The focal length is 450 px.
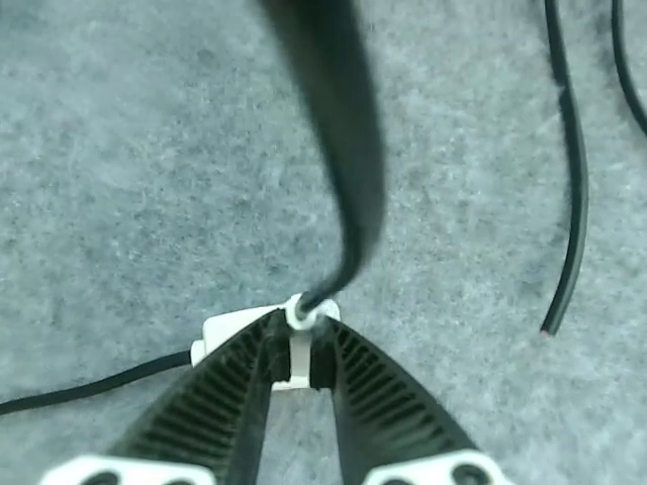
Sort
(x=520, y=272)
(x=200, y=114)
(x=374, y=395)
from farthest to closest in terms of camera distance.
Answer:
1. (x=200, y=114)
2. (x=520, y=272)
3. (x=374, y=395)

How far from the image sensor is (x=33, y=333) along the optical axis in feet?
0.62

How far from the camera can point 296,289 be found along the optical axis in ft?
0.58

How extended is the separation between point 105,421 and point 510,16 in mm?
222

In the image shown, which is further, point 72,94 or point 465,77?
point 72,94

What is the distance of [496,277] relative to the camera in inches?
6.52

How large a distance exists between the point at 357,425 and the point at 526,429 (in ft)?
0.32

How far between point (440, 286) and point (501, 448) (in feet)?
0.20

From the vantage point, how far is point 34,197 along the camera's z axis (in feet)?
0.64

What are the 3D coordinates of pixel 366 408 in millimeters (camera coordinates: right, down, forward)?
(6, 34, 94)

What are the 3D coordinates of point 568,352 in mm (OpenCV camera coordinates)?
(82, 38, 160)

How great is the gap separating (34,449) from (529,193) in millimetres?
218

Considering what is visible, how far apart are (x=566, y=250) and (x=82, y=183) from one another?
193 mm

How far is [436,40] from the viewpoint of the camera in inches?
6.95

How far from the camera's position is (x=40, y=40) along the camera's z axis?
0.20 metres

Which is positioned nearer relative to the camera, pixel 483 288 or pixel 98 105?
pixel 483 288

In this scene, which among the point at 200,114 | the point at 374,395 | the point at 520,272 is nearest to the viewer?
the point at 374,395

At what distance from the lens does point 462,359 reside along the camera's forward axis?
0.17 m

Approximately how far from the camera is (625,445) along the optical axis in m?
0.16

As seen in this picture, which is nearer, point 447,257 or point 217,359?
point 217,359

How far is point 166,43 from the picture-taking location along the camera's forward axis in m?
0.19

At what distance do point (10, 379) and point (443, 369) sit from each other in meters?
0.18

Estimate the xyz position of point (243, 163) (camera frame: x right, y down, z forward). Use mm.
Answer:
(-37, -32, 183)
